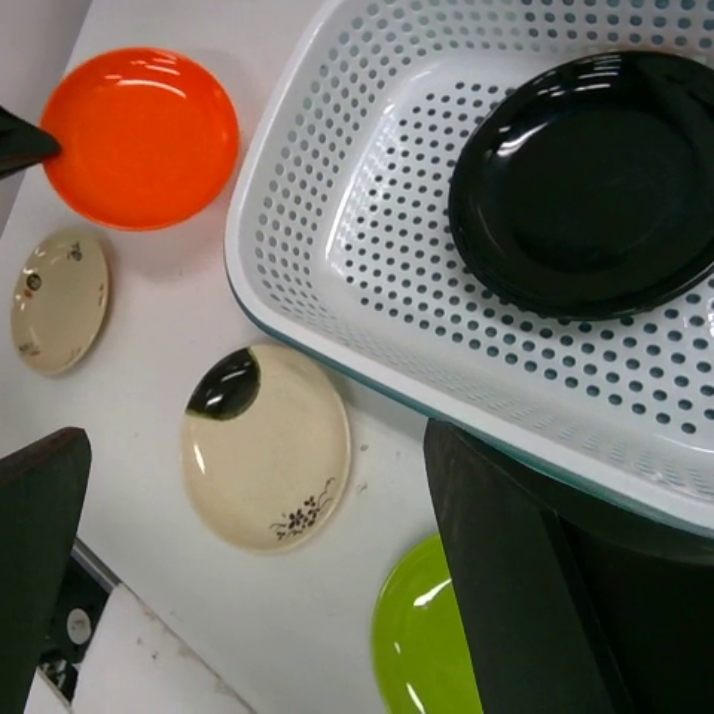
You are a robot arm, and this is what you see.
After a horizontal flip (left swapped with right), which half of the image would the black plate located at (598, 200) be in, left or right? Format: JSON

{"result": "left"}

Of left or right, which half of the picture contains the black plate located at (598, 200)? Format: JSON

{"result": "right"}

